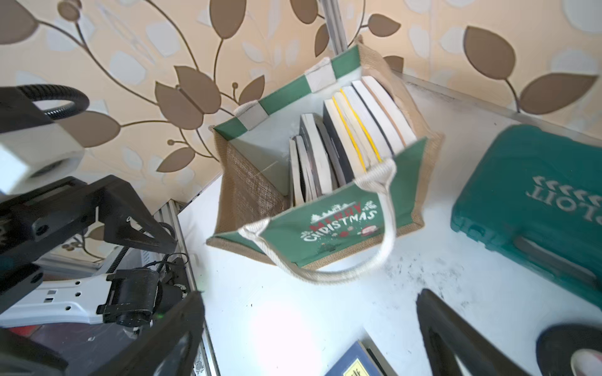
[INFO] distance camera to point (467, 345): 6.1cm
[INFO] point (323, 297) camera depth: 37.9cm
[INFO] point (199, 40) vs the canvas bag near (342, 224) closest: the canvas bag near (342, 224)
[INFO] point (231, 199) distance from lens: 28.5cm
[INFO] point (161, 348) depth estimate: 7.4cm
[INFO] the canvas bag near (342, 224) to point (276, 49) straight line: 56.4cm
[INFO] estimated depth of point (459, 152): 41.0cm
